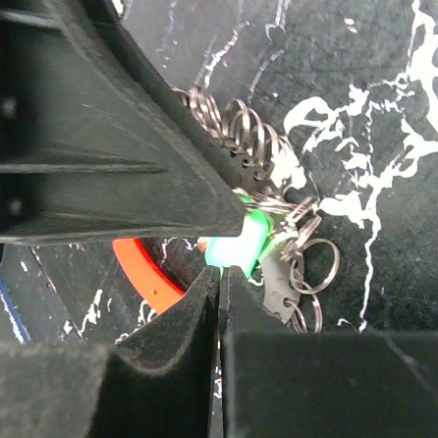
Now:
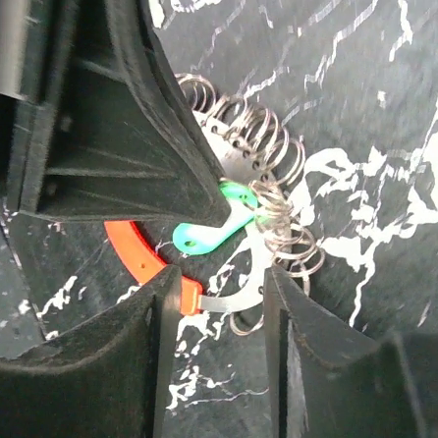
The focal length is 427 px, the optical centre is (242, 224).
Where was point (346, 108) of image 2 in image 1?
[314, 47]
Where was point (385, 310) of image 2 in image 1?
[401, 267]
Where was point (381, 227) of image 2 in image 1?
[378, 174]
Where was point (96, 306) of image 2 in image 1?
[124, 316]
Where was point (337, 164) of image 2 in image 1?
[318, 112]
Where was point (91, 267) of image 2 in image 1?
[112, 278]
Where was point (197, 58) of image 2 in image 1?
[160, 39]
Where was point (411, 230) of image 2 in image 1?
[413, 166]
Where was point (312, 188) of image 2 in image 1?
[297, 147]
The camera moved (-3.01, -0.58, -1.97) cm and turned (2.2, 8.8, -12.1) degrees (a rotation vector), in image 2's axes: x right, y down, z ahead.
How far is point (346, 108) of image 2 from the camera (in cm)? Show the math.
Match in image 1: (314, 47)
Lens distortion: small
With the camera's turn undone = (314, 47) rotated by (-2.2, -8.8, 12.1) degrees = (280, 81)
Shift in x = 280 - 346 = -66 px
Pixels from centre = 280 - 242 = 38 px
Depth = (focal length × move right - pixels from centre × move ahead) / shift = (427 × (-3.01) - 38 × (-1.97)) / (-66) = (-1285.27 - (-74.86)) / (-66) = -1210.41 / (-66) = 18.3 cm
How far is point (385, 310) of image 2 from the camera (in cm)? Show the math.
Match in image 1: (401, 267)
Lens distortion: small
With the camera's turn undone = (401, 267) rotated by (-2.2, -8.8, 12.1) degrees = (317, 306)
Shift in x = 317 - 385 = -68 px
Pixels from centre = 317 - 242 = 75 px
Depth = (focal length × move right - pixels from centre × move ahead) / shift = (427 × (-3.01) - 75 × (-1.97)) / (-68) = (-1285.27 - (-147.75)) / (-68) = -1137.52 / (-68) = 16.7 cm
